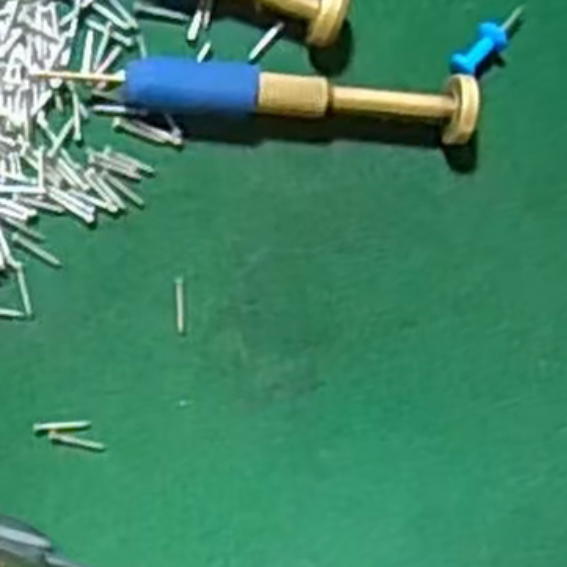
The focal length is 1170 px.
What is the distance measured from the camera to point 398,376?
0.271m

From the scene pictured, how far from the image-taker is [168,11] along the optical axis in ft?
0.889

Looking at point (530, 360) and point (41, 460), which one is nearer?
point (41, 460)

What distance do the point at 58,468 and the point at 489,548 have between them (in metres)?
0.099

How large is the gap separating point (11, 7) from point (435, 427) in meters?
0.135

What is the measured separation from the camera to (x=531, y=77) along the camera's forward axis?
0.947ft

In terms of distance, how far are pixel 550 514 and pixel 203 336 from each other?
0.090 metres

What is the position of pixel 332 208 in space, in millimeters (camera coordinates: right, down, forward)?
(11, -17, 274)

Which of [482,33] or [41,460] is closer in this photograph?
[41,460]

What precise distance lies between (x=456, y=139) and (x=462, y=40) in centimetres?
2.8

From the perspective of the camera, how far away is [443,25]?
0.936ft

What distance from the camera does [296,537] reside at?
0.262 meters

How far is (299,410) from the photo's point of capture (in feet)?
0.871

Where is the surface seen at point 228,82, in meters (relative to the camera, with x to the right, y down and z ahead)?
(-0.012, -0.044, 0.262)

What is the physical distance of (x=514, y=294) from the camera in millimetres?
280

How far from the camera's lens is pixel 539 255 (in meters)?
0.283

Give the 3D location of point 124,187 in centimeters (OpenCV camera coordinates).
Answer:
(-3.6, -2.2, 26.4)

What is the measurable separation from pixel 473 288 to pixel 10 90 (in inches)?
4.54

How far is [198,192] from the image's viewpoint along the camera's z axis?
0.268 m

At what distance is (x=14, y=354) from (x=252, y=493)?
0.201 ft
